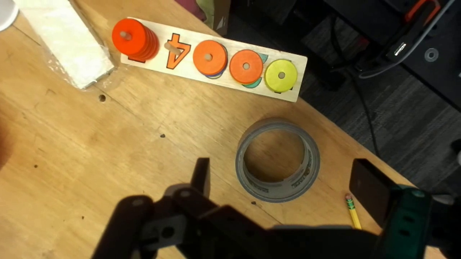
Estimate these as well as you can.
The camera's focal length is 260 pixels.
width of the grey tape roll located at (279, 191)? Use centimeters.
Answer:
9.1
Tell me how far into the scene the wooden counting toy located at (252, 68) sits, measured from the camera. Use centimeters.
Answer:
28.7
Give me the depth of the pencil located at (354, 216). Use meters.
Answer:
0.334
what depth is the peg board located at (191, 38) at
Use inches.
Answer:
12.0
